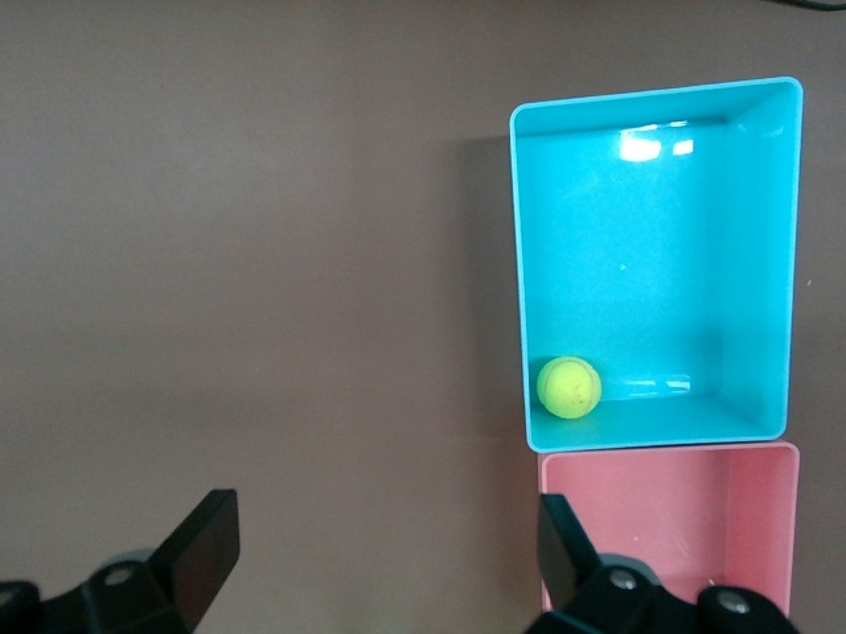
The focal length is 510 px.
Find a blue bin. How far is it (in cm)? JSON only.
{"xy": [656, 197], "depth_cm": 54.0}
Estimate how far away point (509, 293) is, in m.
0.571
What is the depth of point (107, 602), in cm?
9.8
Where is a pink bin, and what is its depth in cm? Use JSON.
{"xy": [703, 514], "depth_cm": 59.9}
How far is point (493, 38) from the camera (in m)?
0.524
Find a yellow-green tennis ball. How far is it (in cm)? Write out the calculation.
Pixel: (569, 379)
Edge pixels: (537, 387), (600, 387)
Span in pixels = 600 − 537 = 63 px
True span ≈ 6.5 cm
Depth = focal length × true span ÷ span in pixels = 510 × 6.5 ÷ 63 = 52.6 cm
